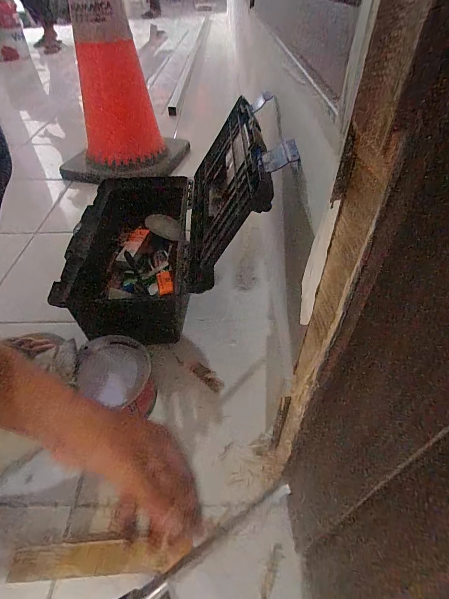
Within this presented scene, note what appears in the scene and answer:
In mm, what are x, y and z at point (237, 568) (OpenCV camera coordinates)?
(14, 301, 394)

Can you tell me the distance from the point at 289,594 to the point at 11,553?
322mm

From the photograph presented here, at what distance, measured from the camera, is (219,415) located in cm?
51.9

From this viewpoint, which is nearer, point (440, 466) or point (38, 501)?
point (440, 466)

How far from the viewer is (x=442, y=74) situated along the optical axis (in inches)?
7.34

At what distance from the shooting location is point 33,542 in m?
0.411

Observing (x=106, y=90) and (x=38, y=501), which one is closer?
(x=38, y=501)

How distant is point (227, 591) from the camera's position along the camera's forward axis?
38.4cm

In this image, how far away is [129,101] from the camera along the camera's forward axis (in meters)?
0.939

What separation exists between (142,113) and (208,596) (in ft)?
3.608

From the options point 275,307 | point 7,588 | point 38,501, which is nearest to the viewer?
point 7,588

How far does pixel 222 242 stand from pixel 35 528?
1.406 feet

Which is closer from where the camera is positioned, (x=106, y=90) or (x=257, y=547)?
(x=257, y=547)

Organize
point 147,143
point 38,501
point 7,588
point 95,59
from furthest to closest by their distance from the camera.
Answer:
point 147,143
point 95,59
point 38,501
point 7,588

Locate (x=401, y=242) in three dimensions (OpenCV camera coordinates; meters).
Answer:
(0.187, -0.062, 0.341)

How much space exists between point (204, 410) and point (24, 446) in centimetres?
26.2

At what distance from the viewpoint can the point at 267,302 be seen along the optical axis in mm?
660

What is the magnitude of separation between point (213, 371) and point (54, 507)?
0.908 ft

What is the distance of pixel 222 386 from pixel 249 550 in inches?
8.18

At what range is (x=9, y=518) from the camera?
1.398 ft

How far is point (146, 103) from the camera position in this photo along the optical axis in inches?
36.87

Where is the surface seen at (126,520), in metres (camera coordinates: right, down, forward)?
(-0.122, 0.270, 0.423)

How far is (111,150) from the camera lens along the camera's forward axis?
3.547ft
